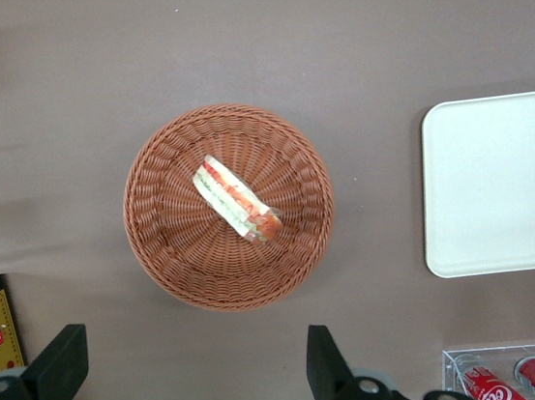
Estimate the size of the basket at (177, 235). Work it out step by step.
True span ≈ 28.8 cm
Edges: (125, 207), (333, 207)
Span in pixels = 333 - 125 = 208 px
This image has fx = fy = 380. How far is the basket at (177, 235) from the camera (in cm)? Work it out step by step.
Distance from the camera = focal length · true span / span in pixels = 380 · 28.8 / 208 = 52.6 cm
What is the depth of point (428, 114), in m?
0.543
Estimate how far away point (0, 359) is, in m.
0.556
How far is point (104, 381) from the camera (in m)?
0.632
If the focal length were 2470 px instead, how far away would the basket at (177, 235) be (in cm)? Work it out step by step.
Distance from the camera = focal length · true span / span in pixels = 2470 · 28.8 / 208 = 342.0 cm
